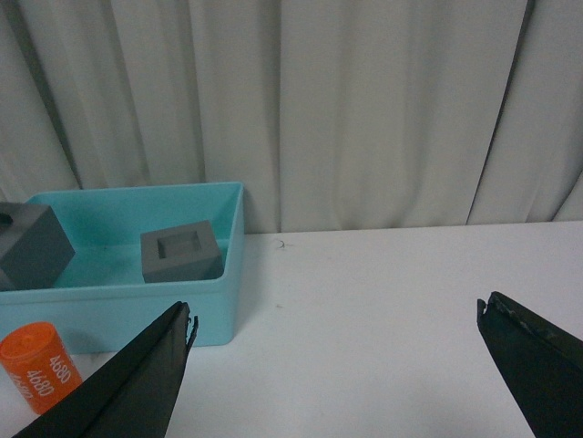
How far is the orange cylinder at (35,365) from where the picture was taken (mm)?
314 millimeters
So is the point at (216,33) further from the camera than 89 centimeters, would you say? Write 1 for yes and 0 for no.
0
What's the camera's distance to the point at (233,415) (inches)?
13.6 inches
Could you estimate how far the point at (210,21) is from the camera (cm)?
43.2 centimeters
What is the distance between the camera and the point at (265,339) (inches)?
16.7 inches
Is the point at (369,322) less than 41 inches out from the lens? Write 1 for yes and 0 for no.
1
